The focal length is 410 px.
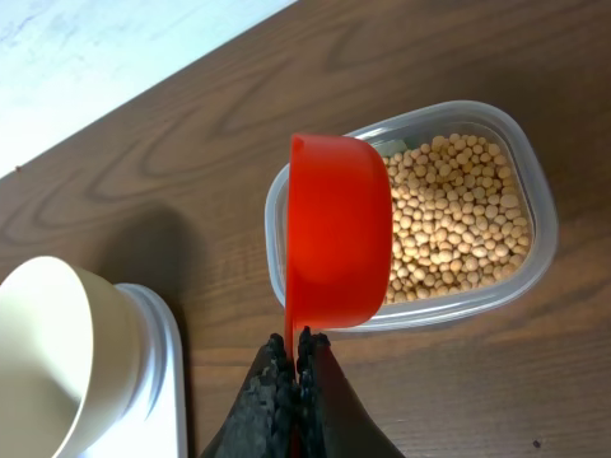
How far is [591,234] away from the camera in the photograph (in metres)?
0.26

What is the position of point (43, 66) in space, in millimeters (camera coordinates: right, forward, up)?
(-284, 429, 176)

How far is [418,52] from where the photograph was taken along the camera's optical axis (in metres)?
0.34

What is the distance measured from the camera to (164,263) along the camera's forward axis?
0.41 metres

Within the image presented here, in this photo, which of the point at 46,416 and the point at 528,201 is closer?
the point at 528,201

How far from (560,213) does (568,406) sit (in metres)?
0.11

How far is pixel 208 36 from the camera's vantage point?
1.421 feet

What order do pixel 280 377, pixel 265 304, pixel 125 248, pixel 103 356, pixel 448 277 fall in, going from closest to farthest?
pixel 280 377 < pixel 448 277 < pixel 103 356 < pixel 265 304 < pixel 125 248

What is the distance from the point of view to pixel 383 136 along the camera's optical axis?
10.17 inches

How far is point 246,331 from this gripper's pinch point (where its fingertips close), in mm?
259

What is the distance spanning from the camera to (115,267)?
439 mm

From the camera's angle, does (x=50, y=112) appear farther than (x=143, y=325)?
Yes

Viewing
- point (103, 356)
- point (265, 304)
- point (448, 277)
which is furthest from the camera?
point (265, 304)

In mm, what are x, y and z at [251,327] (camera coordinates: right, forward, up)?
(-46, 344, -82)

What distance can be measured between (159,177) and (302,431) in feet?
1.37

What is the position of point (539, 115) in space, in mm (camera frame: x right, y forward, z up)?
(157, 285, 77)

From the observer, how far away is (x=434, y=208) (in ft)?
0.81

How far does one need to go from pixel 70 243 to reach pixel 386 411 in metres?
0.41

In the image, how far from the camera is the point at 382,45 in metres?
0.35

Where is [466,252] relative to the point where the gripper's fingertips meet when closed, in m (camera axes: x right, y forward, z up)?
(0.095, 0.141, 0.021)

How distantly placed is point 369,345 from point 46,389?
305 millimetres

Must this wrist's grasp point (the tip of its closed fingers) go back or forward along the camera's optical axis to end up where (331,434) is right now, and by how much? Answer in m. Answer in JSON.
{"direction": "back", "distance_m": 0.036}

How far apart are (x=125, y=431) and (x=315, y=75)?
355 mm

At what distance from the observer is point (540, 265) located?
0.20 m

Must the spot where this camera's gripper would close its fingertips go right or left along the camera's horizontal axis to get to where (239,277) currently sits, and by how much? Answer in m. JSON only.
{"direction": "left", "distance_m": 0.052}

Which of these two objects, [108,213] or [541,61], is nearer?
[541,61]

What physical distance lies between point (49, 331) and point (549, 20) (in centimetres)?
49.2
